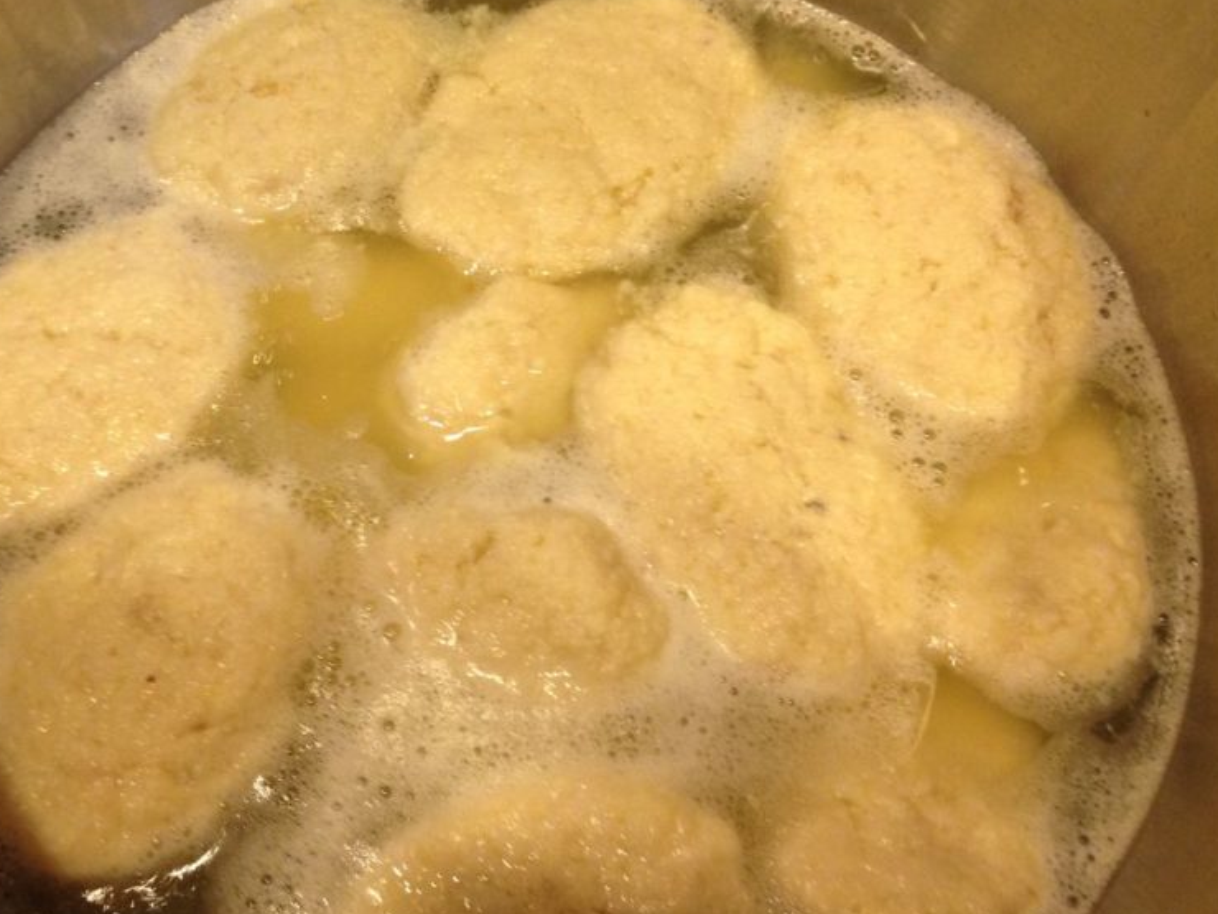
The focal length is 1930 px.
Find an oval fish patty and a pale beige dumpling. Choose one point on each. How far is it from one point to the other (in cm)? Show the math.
Oval fish patty: pixel (144, 672), depth ≈ 33.8 cm
Pale beige dumpling: pixel (756, 486), depth ≈ 36.1 cm
Offset in the image plane ≈ 11.5 cm
Depth offset = 36.1 - 33.8 = 2.3 cm
Distance = sqrt(offset in the image plane^2 + depth offset^2) = sqrt(11.5^2 + 2.3^2) = 11.7 cm
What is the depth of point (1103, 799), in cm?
34.7
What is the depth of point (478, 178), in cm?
39.6
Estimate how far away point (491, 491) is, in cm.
36.3
